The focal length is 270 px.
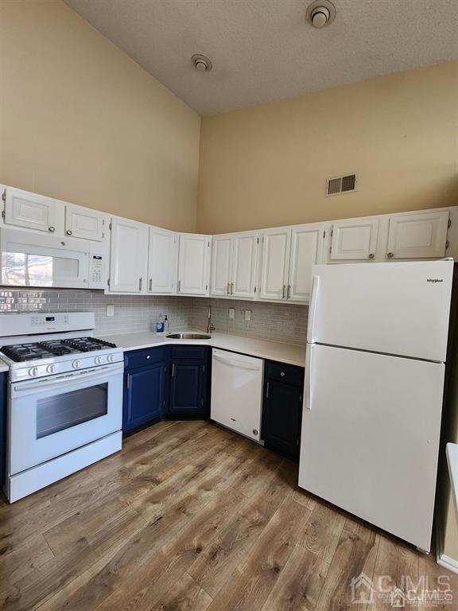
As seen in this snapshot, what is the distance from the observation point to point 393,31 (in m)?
2.14

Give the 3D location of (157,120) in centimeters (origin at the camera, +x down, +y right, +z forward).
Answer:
(-222, -87, 322)

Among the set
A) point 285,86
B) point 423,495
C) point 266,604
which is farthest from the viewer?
point 285,86

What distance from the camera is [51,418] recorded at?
1978mm

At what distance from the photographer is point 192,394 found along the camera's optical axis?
117 inches

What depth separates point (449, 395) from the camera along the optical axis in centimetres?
176

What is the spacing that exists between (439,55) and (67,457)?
174 inches

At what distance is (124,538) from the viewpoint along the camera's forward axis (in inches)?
63.6

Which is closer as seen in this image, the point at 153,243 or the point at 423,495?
the point at 423,495

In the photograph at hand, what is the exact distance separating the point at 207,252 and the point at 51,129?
1.82 m

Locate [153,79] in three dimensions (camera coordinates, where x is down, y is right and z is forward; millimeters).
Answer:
(-2618, -870, 3104)

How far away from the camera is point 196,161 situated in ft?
12.4

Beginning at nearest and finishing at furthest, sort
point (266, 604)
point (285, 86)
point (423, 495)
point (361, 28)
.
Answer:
point (266, 604)
point (423, 495)
point (361, 28)
point (285, 86)

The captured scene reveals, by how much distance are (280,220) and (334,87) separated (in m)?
1.40

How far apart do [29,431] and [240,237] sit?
248 centimetres

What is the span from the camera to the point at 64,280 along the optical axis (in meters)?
2.19

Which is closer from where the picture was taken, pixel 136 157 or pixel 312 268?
pixel 312 268

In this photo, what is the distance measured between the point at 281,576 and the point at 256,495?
1.86 ft

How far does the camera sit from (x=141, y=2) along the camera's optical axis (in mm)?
2150

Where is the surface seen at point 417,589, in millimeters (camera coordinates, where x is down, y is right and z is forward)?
(1501, 1000, 1420)

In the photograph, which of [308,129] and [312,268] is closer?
[312,268]

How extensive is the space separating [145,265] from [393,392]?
2.46 metres

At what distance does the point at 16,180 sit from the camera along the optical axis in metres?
2.18
